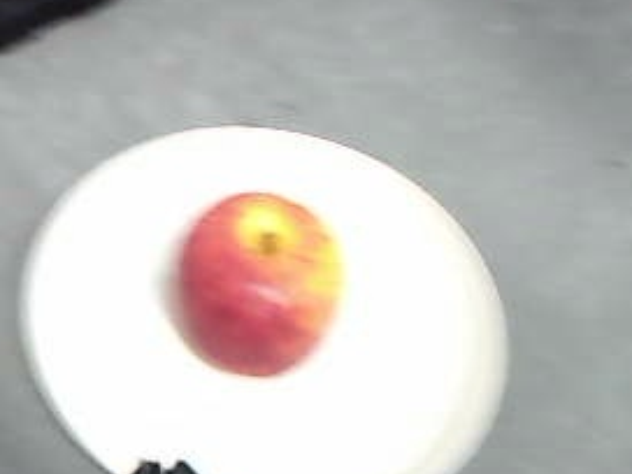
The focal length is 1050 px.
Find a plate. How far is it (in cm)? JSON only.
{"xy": [328, 444], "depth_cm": 44.3}
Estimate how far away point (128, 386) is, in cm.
45.5
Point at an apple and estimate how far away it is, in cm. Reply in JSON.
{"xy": [263, 263], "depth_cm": 43.3}
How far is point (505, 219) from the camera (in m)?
0.52
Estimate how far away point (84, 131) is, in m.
0.54
